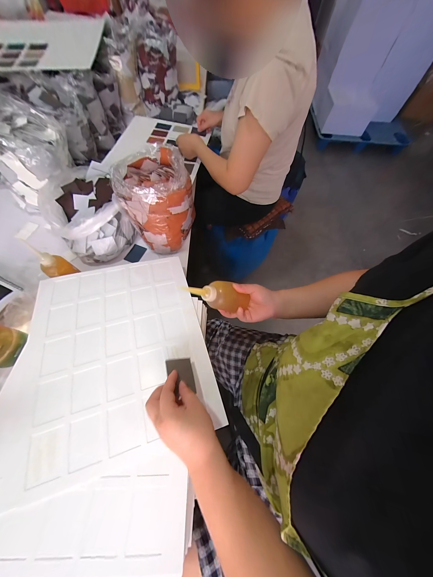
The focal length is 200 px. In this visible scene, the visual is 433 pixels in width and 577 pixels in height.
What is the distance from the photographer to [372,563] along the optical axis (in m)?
0.141

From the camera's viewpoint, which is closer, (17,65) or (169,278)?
(169,278)

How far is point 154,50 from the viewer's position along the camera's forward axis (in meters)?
0.869

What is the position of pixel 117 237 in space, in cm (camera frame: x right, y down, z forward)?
(-28.9, -15.1, 57.6)

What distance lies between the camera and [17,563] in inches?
10.25

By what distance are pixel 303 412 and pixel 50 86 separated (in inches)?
45.39

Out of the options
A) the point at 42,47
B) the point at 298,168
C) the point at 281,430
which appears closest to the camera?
the point at 281,430

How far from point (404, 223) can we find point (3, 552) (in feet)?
8.584

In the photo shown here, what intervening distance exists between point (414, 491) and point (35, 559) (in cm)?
45.8

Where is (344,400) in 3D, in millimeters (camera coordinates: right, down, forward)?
(127, 111, 195)

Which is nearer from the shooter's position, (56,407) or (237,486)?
(237,486)

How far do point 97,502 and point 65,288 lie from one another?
42.1cm

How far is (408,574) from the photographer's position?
0.127 meters

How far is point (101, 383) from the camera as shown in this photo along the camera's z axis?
1.224 ft

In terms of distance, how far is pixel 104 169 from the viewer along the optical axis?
0.644 meters

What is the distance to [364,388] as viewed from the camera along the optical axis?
188mm

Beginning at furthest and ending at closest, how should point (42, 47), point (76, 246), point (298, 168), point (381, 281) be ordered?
1. point (381, 281)
2. point (298, 168)
3. point (42, 47)
4. point (76, 246)

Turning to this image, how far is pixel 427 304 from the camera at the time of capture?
0.187 m

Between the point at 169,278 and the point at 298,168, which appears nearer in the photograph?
the point at 169,278

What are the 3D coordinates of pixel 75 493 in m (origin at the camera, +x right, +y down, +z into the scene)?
(-0.212, 0.308, 0.295)

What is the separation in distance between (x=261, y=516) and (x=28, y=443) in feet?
1.223

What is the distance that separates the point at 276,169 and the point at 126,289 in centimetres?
65.2

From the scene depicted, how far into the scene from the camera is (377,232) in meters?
1.717
